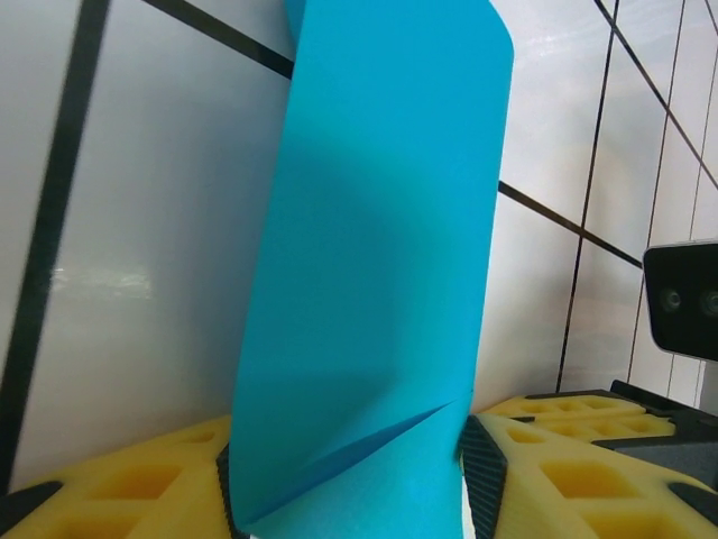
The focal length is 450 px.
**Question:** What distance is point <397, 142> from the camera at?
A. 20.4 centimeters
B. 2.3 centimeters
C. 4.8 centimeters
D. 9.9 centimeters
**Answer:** D

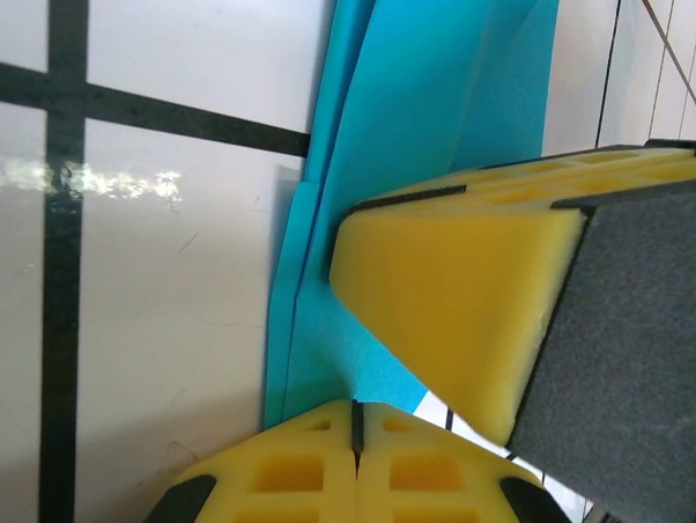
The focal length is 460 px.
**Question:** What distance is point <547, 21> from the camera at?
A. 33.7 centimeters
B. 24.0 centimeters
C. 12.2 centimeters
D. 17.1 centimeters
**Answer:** C

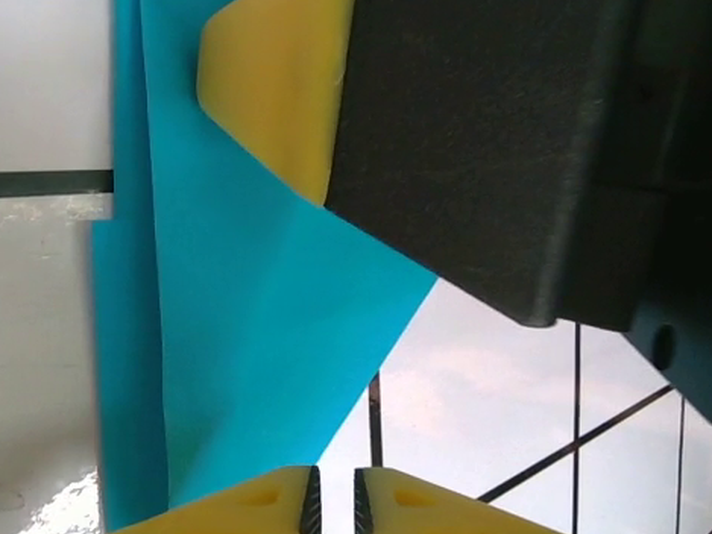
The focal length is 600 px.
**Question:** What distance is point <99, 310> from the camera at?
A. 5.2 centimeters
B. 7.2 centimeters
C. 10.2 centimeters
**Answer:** C

